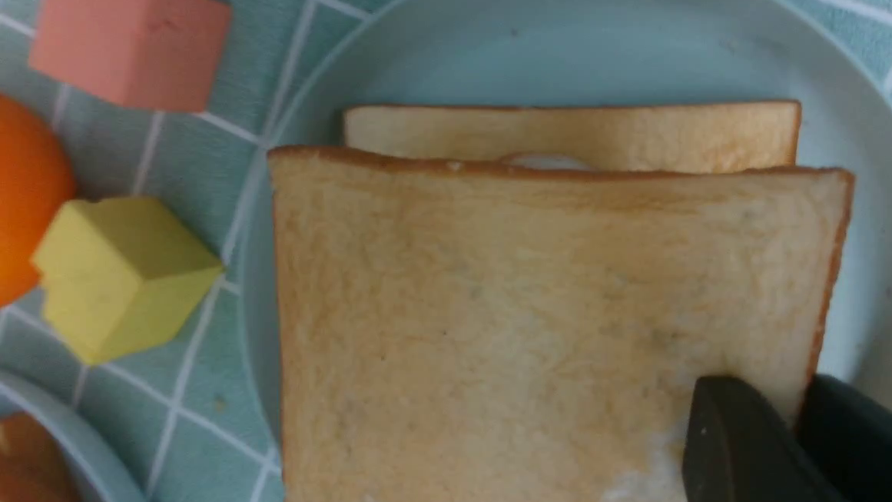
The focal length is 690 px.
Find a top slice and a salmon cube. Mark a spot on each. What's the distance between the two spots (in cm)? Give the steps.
Top slice: pixel (499, 340), depth ≈ 11.4 cm
Salmon cube: pixel (127, 40), depth ≈ 20.7 cm
Offset in the image plane ≈ 13.5 cm
Depth offset = 20.7 - 11.4 = 9.3 cm
Total distance = √(offset in the image plane² + depth offset²) = √(13.5² + 9.3²) = 16.4 cm
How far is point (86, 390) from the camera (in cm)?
26.0
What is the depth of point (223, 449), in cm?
24.3
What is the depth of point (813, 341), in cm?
10.5
